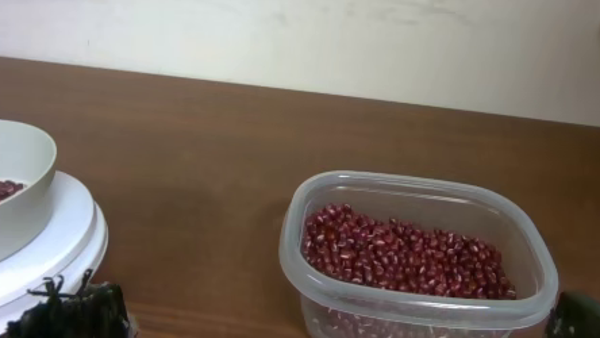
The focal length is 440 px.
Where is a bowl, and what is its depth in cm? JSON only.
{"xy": [379, 323], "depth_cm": 24.1}
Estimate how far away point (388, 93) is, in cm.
62.5
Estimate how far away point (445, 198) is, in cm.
31.6
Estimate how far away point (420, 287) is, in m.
0.28
